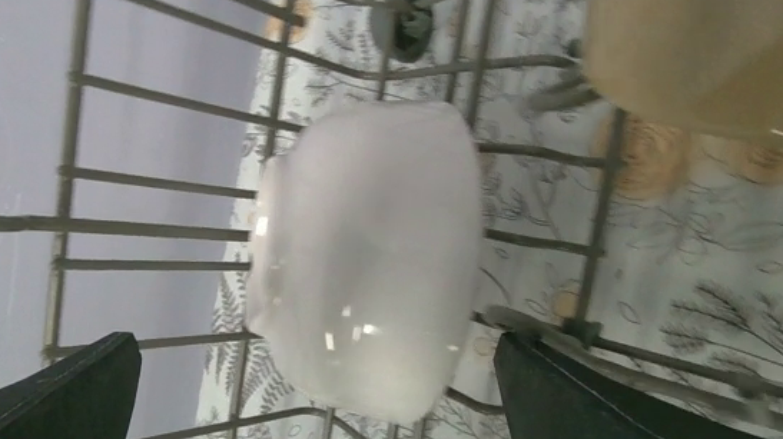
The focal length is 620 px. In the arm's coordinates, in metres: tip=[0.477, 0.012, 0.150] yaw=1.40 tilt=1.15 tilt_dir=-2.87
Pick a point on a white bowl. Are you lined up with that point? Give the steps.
White bowl: pixel (367, 232)
Spot straight below the gripper: (395, 335)
Gap right in the picture ≈ -0.004 m
Gap up in the picture ≈ 0.028 m
Picture right, in the arm's axes = (cos(yaw), sin(yaw)) = (cos(1.40), sin(1.40)) = (0.170, 0.985)
Picture up, in the arm's axes = (-sin(yaw), cos(yaw)) = (-0.985, 0.170)
Move = gap right × picture right + gap up × picture up = -0.004 × (0.170, 0.985) + 0.028 × (-0.985, 0.170) = (-0.028, 0.001) m
Goal = tip + move = (0.477, 0.012) + (-0.028, 0.001) = (0.449, 0.013) m
Length of the move = √((-0.028)² + 0.001²) = 0.028 m
Lined up (within 0.02 m)? 0.028 ≥ 0.02, so no
